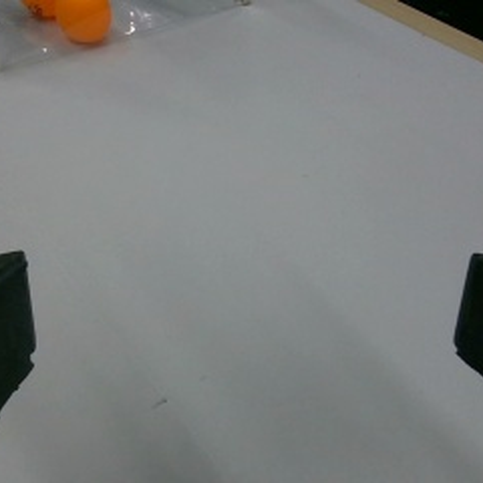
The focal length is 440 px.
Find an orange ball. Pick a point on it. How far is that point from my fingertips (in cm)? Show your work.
Where the fingertips would meet: pixel (241, 266), depth ≈ 11.2 cm
Orange ball: pixel (89, 31), depth ≈ 32.0 cm
Forward = object depth - fingertip depth = 32.0 - 11.2 = 20.8 cm
Right of the fingertips ≈ -9.5 cm
Down from the fingertips ≈ -16.1 cm
Straight-line distance = √(forward² + right² + down²) = √(20.8² + (-9.5)² + (-16.1)²) = 28.0 cm
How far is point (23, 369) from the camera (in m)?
0.079
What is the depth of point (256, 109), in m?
0.293
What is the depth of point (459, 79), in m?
0.343
